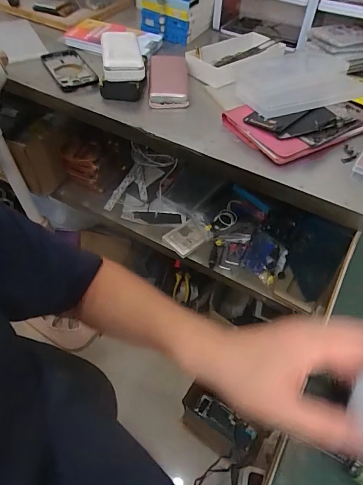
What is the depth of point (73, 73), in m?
0.672
